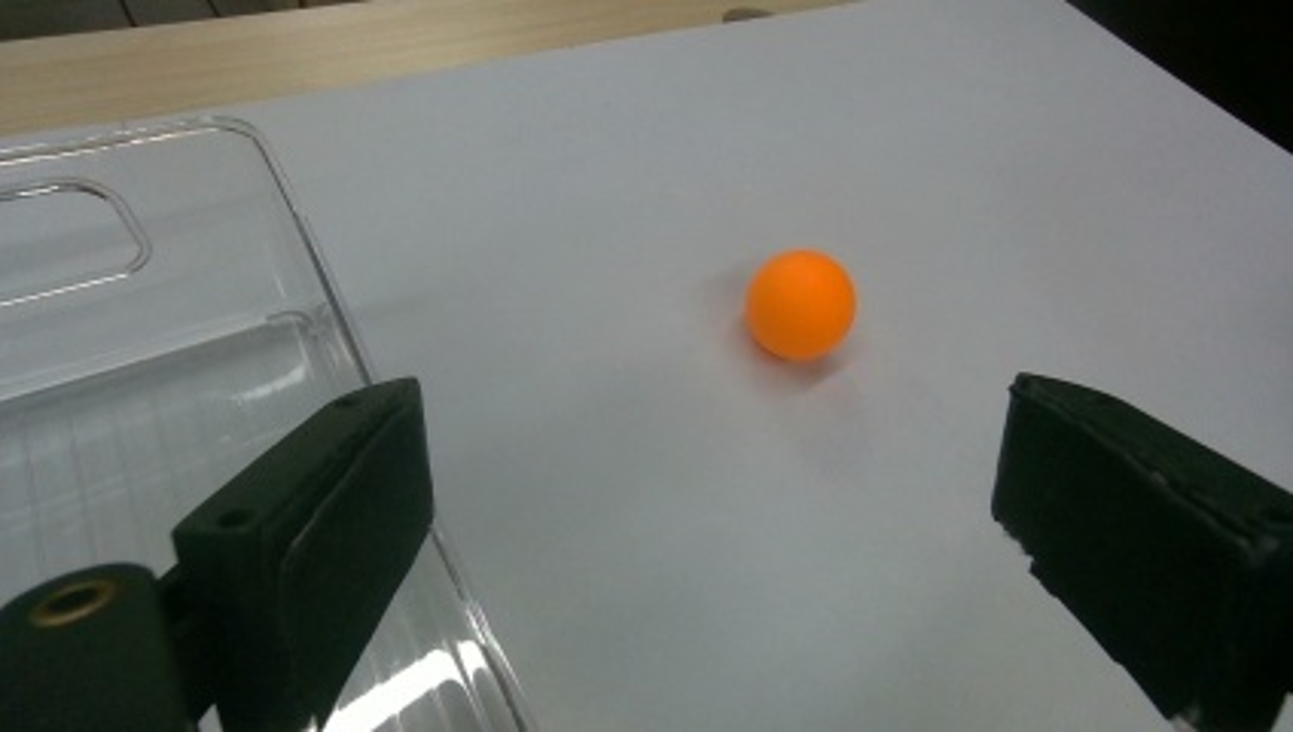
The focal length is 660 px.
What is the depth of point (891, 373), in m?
0.261
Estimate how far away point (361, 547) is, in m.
0.076
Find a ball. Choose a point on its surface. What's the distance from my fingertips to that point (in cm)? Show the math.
Where the fingertips would meet: pixel (703, 410), depth ≈ 11.4 cm
Ball: pixel (800, 306), depth ≈ 23.0 cm
Ahead = object depth - fingertip depth = 23.0 - 11.4 = 11.6 cm
Right of the fingertips ≈ 4.4 cm
Down from the fingertips ≈ -2.8 cm
Straight-line distance = √(ahead² + right² + down²) = √(11.6² + 4.4² + (-2.8)²) = 12.7 cm
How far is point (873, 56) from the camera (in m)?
0.399
